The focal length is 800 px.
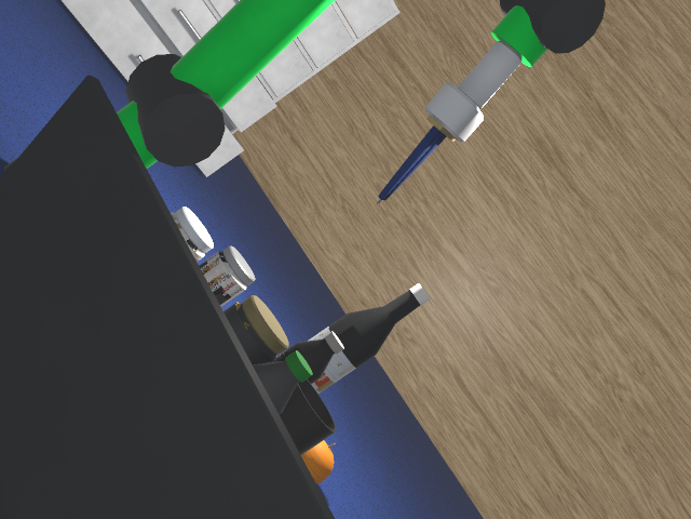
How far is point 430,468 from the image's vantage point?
262.7 centimetres

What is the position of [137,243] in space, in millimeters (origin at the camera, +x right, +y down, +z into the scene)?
(-110, -8, 416)

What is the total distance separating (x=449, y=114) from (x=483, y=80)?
2.83 inches

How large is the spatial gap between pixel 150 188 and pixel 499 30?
68.0cm

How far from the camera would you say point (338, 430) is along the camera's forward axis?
162.6 centimetres

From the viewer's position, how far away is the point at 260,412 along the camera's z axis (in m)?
0.356

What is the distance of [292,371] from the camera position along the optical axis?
79.0cm

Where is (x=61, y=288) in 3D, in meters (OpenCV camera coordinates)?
(-0.160, 0.016, 0.441)

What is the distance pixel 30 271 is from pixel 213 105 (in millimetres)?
398

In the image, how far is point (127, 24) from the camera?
1831 mm

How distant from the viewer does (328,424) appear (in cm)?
99.8

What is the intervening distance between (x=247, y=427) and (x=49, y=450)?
0.442 ft

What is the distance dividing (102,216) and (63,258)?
1.42 inches

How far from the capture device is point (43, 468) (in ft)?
1.384

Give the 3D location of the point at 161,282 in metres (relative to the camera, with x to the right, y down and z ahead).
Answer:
(-0.094, 0.012, 0.402)

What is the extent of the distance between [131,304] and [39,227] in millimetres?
95

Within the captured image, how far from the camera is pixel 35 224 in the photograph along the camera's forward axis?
0.463 meters

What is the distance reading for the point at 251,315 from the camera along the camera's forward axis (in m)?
0.815
